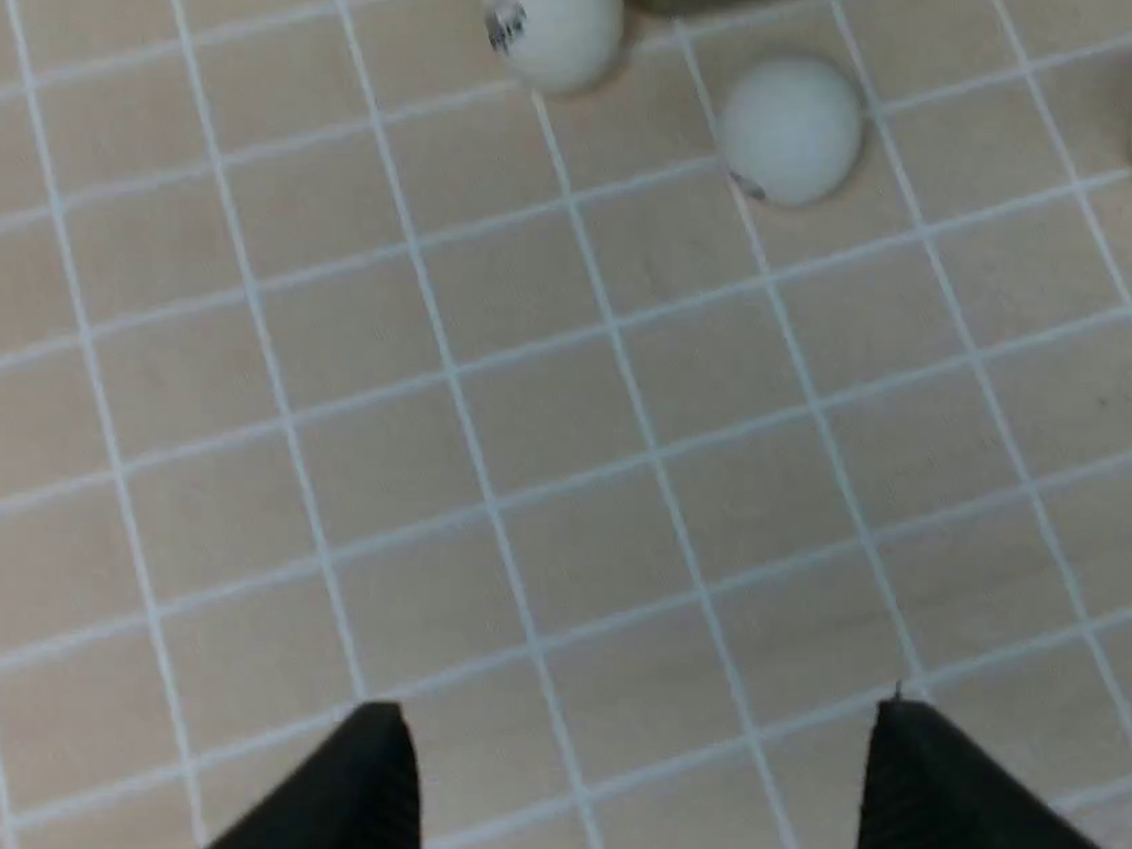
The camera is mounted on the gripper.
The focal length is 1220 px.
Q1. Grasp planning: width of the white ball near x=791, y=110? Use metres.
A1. About 0.039 m across.

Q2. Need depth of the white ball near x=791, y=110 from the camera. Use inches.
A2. Looks like 12.9 in.

